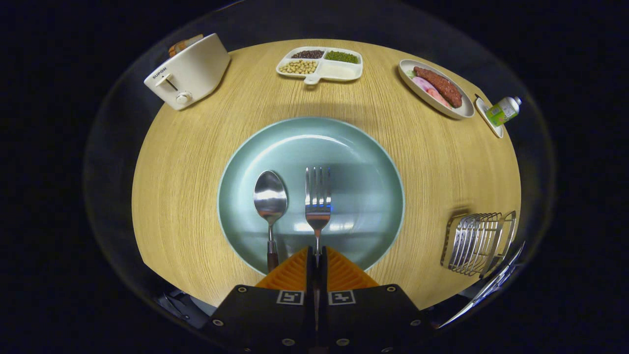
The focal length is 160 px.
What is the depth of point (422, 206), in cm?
19.0
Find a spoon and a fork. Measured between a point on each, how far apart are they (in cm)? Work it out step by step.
Spoon: at (269, 193), depth ≈ 17.9 cm
Fork: at (317, 202), depth ≈ 17.2 cm
Gap across the image ≈ 5.6 cm
Depth gap = 17.9 - 17.2 = 0.7 cm
Straight-line distance = √(gap across the image² + depth gap²) = √(5.6² + 0.7²) = 5.6 cm
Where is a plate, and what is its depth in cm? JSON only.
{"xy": [300, 143], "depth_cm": 19.4}
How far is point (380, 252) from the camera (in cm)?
15.7
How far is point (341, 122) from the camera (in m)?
0.176
